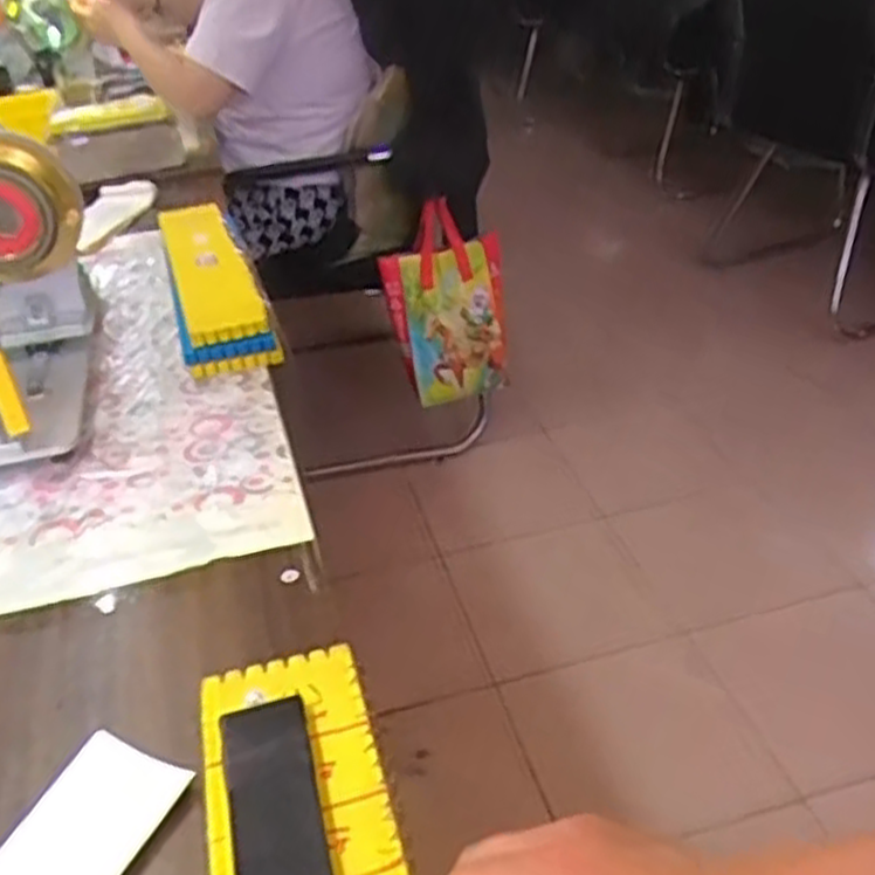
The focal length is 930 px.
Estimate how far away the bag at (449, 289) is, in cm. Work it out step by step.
Edge pixels: (426, 202), (471, 396)
Real span ≈ 33.6 cm
Apparent span = sqrt((471 - 426)^2 + (396 - 202)^2) = 199 px
Depth = focal length * real span / apparent span = 930 * 33.6 / 199 = 157.0 cm
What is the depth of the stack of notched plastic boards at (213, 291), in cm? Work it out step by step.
Edge pixels: (205, 204), (236, 371)
Real span ≈ 16.8 cm
Apparent span = sqrt((236 - 205)^2 + (371 - 204)^2) = 170 px
Depth = focal length * real span / apparent span = 930 * 16.8 / 170 = 91.9 cm
